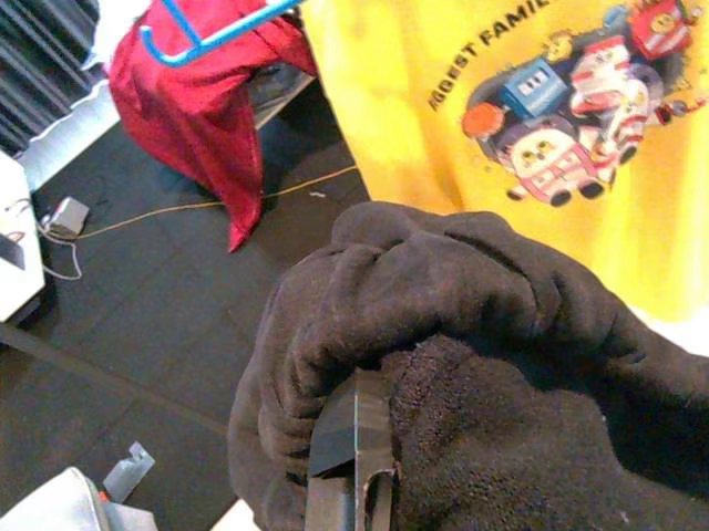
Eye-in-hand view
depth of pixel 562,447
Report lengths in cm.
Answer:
Close to 8 cm.
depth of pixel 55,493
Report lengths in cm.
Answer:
Close to 70 cm.
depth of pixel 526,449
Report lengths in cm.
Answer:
Close to 8 cm.
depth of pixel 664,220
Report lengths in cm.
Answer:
Close to 43 cm.
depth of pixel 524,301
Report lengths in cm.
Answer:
Close to 10 cm.
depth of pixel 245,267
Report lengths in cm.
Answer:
Close to 128 cm.
